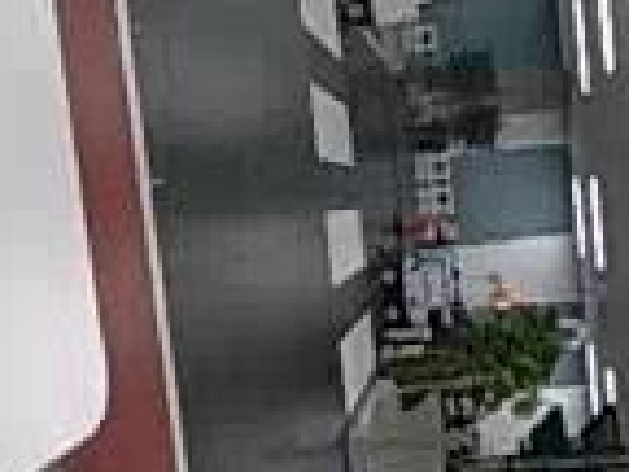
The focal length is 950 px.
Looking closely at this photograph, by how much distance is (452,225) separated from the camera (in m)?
11.789

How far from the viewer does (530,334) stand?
9.543 metres

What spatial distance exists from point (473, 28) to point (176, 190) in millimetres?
8501

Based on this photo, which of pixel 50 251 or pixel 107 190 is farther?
pixel 107 190

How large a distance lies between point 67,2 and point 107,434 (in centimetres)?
126.1

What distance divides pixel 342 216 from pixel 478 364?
234.1cm

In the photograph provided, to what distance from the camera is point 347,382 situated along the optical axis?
701.9 cm

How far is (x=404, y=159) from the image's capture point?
1177.4cm

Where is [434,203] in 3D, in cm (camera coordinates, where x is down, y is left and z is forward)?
(-38.4, -146.7, 1177.6)

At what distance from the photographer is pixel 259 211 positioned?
4.922m

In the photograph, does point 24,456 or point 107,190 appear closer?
point 24,456

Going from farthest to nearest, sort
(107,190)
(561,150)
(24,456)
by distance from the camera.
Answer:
(561,150) → (107,190) → (24,456)

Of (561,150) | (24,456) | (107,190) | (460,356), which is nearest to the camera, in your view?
(24,456)

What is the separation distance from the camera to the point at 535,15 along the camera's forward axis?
446.81 inches

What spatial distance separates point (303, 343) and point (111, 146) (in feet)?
9.298

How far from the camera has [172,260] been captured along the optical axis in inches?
136.31

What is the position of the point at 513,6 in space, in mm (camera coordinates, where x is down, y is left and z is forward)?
(-2664, -2317, 11395)

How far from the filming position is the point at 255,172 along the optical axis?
4.873 metres

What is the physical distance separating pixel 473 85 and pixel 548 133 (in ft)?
3.429

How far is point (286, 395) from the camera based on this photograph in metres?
5.010

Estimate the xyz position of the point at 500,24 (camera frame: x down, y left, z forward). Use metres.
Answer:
(-2.467, -2.171, 11.415)

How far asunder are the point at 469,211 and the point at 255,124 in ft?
23.356
